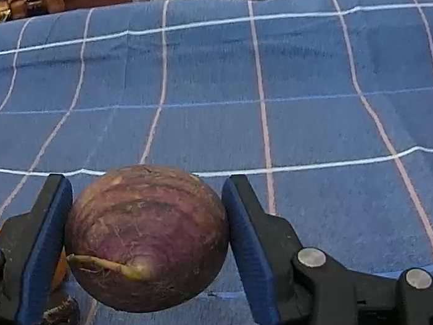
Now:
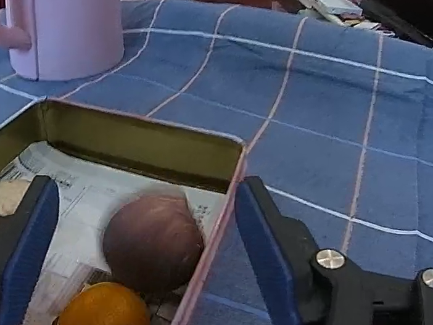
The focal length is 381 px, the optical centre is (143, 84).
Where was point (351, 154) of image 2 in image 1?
[53, 121]
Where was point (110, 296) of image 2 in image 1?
out of view
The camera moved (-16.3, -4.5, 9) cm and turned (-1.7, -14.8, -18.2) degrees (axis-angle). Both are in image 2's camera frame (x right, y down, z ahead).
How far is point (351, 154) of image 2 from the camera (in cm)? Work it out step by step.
In image 1: (53, 121)
Lens distortion: too large to triangulate
Depth: about 26.4 cm
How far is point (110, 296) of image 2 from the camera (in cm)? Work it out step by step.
In image 1: out of view, so can't triangulate
Depth: about 13.8 cm
